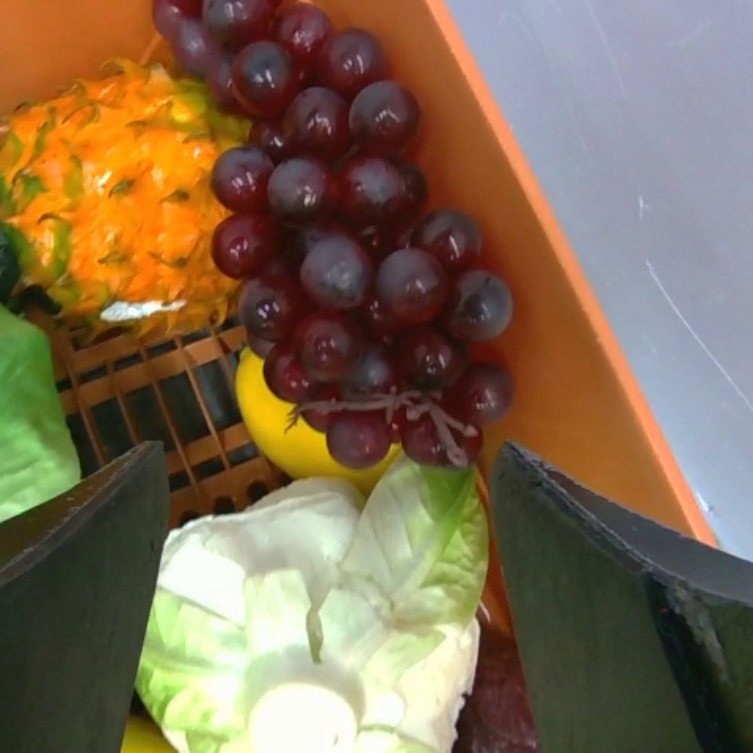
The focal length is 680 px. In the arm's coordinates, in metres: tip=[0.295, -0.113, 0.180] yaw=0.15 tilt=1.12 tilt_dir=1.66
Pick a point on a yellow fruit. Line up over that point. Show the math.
Yellow fruit: at (295, 451)
Going straight down, the gripper lands at: (299, 484)
Offset right in the image ≈ -0.001 m
Offset up in the image ≈ 0.012 m
Image right, in the arm's axes = (cos(yaw), sin(yaw)) = (cos(0.15), sin(0.15)) = (0.989, 0.149)
Image up, in the arm's axes = (-sin(yaw), cos(yaw)) = (-0.149, 0.989)
Move = offset right × image right + offset up × image up = -0.001 × (0.989, 0.149) + 0.012 × (-0.149, 0.989) = (-0.003, 0.012) m
Target = tip + move = (0.295, -0.113) + (-0.003, 0.012) = (0.292, -0.101) m
Distance to move = √((-0.003)² + 0.012²) = 0.012 m
Already lined up (within 0.02 m)? 0.012 < 0.02, so yes
